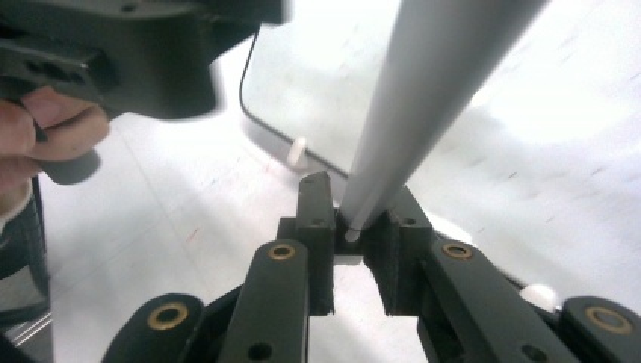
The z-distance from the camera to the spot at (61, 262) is 0.284 m.
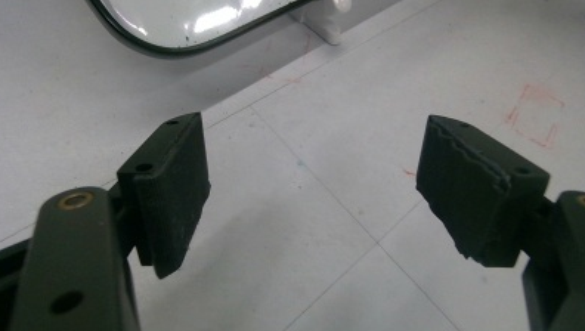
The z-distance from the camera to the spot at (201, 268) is 0.125 m.
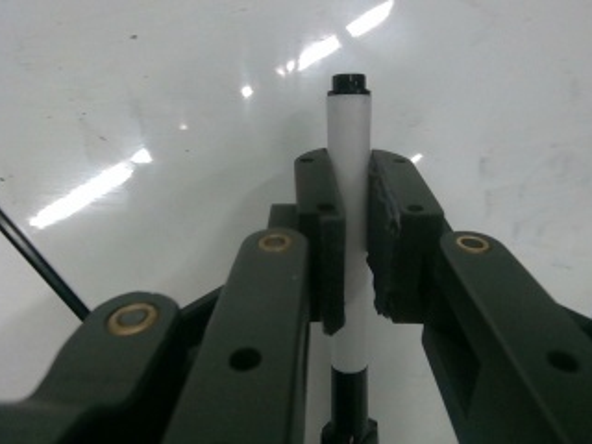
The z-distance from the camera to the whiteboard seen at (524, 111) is 0.130 m.
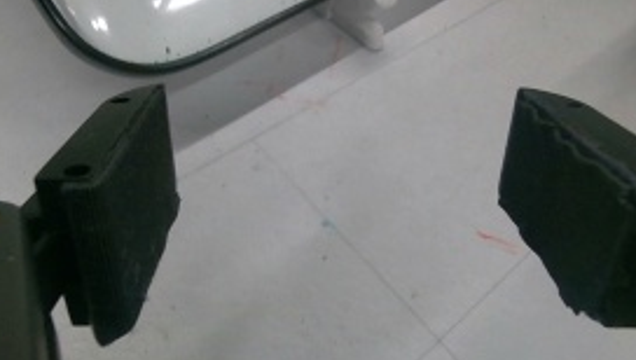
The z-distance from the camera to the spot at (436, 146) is 0.192 m.
